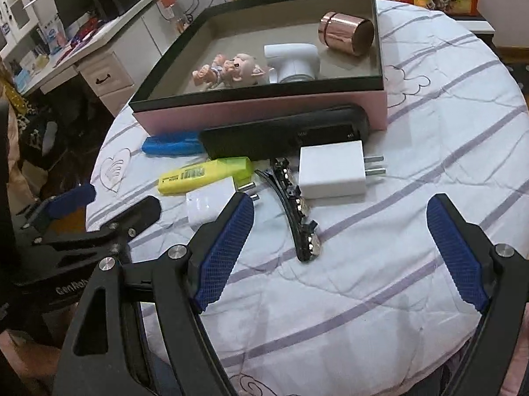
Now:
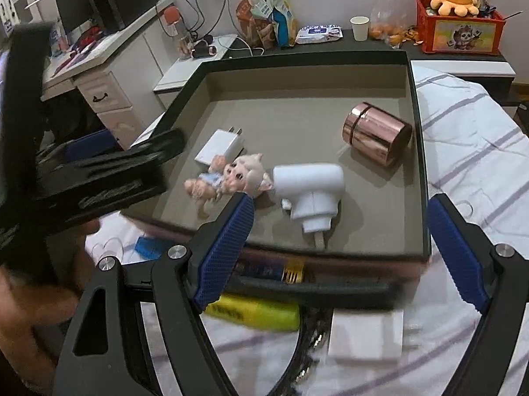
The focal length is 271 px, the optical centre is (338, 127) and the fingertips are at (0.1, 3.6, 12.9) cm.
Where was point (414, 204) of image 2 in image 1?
[377, 71]
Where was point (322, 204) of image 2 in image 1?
[300, 68]
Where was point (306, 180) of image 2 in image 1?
[288, 50]
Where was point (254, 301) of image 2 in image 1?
[242, 158]
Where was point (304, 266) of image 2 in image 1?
[284, 106]
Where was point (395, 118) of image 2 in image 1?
[357, 17]
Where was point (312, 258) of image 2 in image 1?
[290, 96]
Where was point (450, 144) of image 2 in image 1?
[410, 43]
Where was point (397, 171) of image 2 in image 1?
[364, 60]
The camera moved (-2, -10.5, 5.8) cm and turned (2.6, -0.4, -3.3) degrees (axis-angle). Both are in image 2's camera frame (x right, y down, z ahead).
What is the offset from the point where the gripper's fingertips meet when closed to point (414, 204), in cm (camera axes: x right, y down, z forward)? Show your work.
In image 1: (377, 71)
Lens distortion: small
With the camera's turn undone = (377, 71) rotated by (-2.6, 0.4, 3.3) degrees = (381, 86)
Shift in y = 86 - 204 = -118 px
Pixels from centre = 86 - 127 = -41 px
Depth = (focal length * move down - pixels from centre * move ahead) / shift = (271 * (-10.5) - (-41) * 5.8) / (-118) = (-2845.5 - (-237.8)) / (-118) = -2607.7 / (-118) = 22.1 cm
Right of the camera: about 6.6 cm
Down from the camera: about 6.7 cm
From the fingertips = (right, down, depth) - fingertips = (6.6, 6.7, 22.1) - (0.1, 3.6, 12.9) = (6.5, 3.1, 9.2) cm
Between the fingers? no
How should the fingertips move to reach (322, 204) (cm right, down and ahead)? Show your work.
In image 1: (300, 68)
Lens distortion: small
With the camera's turn undone = (300, 68) rotated by (-2.6, 0.4, 3.3) degrees = (305, 79)
Shift in y = 79 - 204 = -125 px
Pixels from centre = 79 - 127 = -48 px
Depth = (focal length * move down - pixels from centre * move ahead) / shift = (271 * (-10.5) - (-48) * 5.8) / (-125) = (-2845.5 - (-278.4)) / (-125) = -2567.1 / (-125) = 20.5 cm
Right of the camera: about -1.3 cm
Down from the camera: about 6.1 cm
From the fingertips = (right, down, depth) - fingertips = (-1.3, 6.1, 20.5) - (0.1, 3.6, 12.9) = (-1.4, 2.5, 7.6) cm
Between the fingers? no
